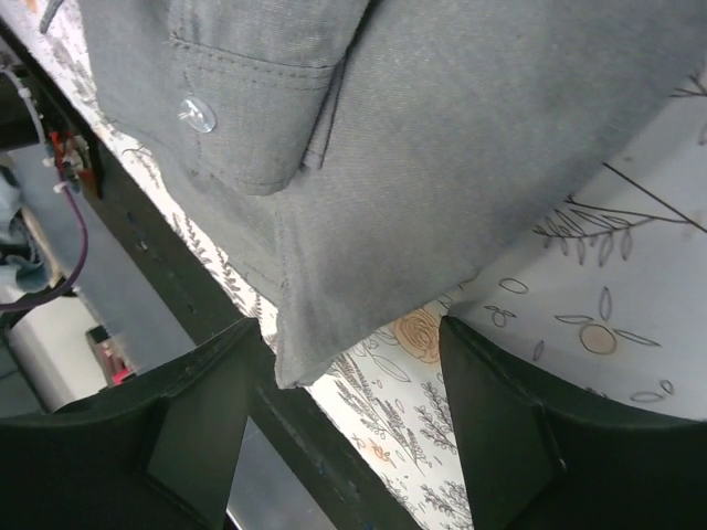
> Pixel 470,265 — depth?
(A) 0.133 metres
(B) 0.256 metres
A
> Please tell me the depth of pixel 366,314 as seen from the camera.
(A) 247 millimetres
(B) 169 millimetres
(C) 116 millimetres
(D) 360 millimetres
B
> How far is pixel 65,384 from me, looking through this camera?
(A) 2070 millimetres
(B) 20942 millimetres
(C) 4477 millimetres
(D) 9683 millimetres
A
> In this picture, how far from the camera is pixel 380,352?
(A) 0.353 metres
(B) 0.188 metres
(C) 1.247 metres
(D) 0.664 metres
B
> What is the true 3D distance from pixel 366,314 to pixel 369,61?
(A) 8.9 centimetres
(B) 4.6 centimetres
A
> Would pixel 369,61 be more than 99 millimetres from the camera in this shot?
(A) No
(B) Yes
B
